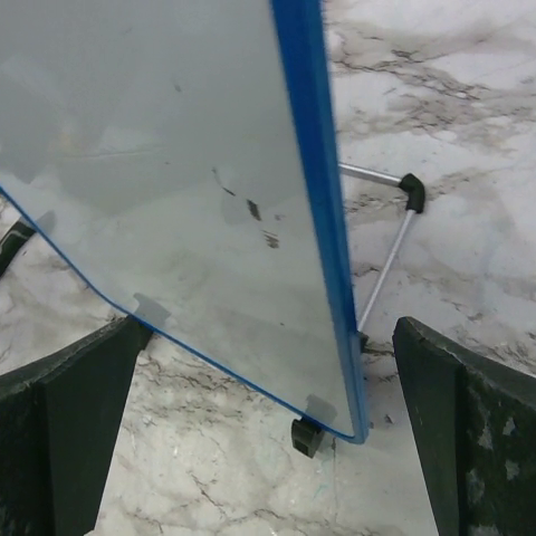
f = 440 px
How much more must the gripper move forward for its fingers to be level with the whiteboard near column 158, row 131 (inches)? Roughly 0.5 in
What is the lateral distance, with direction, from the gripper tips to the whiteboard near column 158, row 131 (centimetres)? Left by 2.4 cm
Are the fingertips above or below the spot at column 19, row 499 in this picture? Above
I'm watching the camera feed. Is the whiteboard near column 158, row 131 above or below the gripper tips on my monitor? Above
